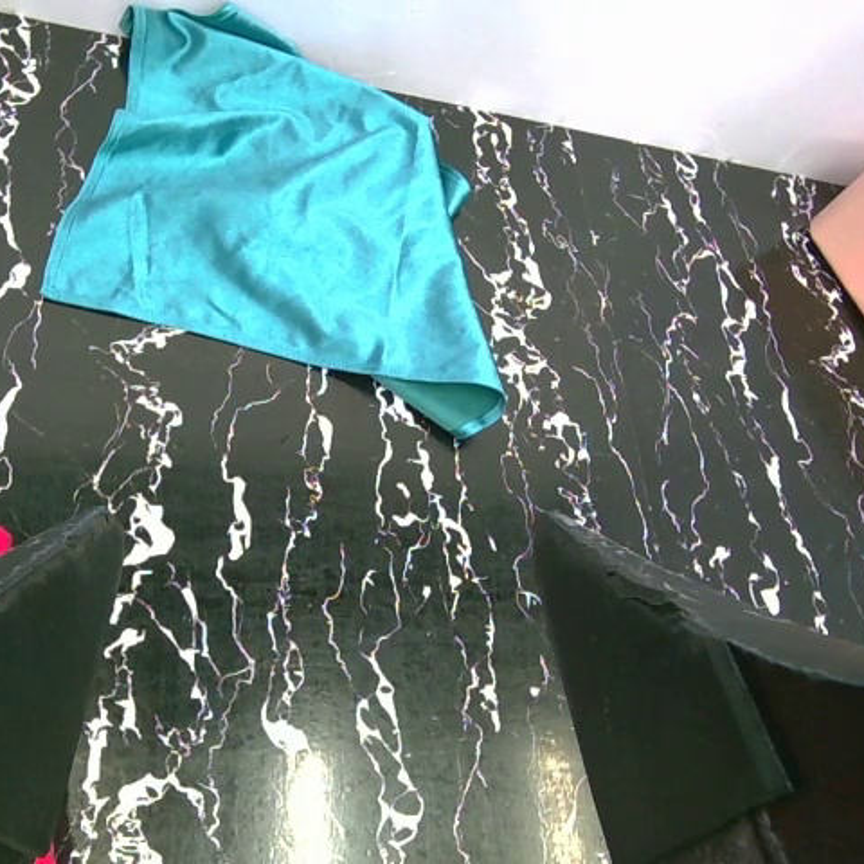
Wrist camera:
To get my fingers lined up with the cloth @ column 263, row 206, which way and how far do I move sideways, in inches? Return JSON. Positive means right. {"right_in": -2.2}
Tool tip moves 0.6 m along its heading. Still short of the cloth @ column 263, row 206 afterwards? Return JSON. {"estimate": false}
